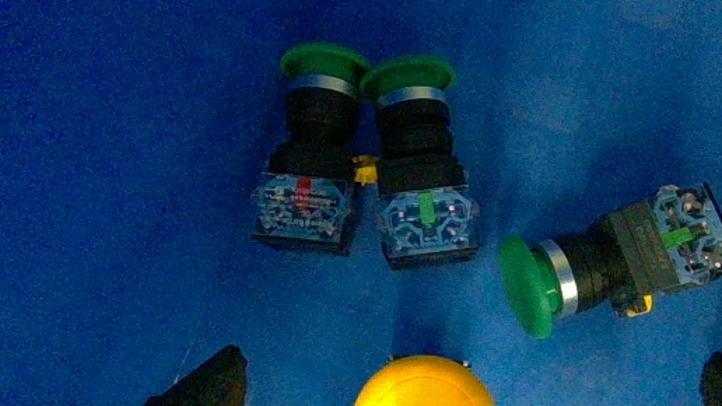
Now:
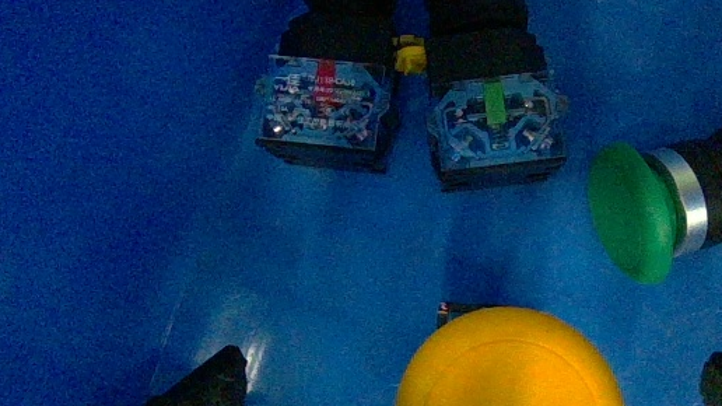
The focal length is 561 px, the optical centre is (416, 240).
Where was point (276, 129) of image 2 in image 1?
[266, 226]
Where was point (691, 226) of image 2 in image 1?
[566, 296]
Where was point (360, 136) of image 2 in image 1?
[328, 232]
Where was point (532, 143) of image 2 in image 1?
[454, 237]
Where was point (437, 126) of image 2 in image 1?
[385, 225]
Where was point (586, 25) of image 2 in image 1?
[500, 143]
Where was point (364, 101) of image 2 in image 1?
[331, 206]
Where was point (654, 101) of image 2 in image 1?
[550, 200]
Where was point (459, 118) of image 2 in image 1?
[401, 218]
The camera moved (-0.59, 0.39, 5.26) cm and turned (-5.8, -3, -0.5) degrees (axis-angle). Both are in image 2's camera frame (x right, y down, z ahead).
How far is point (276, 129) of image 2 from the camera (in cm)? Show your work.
Same point in image 1: (266, 226)
Lens distortion: small
Corrected for the turn = (266, 226) rotated by (5.8, 3, 0.5) degrees = (296, 168)
Disparity in y = 168 - 129 = 39 px
Pixels from centre = 168 - 240 = -72 px
Depth = (focal length * move down - pixels from centre * move ahead) / disparity = (561 * 0.39 - (-72) * 5.26) / 39 = (218.79 - (-378.72)) / 39 = 597.51 / 39 = 15.3 cm
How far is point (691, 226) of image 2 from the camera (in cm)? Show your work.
Same point in image 1: (566, 296)
Lens distortion: small
Corrected for the turn = (566, 296) rotated by (5.8, 3, 0.5) degrees = (597, 241)
Disparity in x = 597 - 691 = -94 px
Pixels from centre = 597 - 416 = 181 px
Depth = (focal length * move right - pixels from centre * move ahead) / disparity = (561 * (-0.59) - 181 * 5.26) / (-94) = (-330.99 - 952.06) / (-94) = -1283.05 / (-94) = 13.6 cm
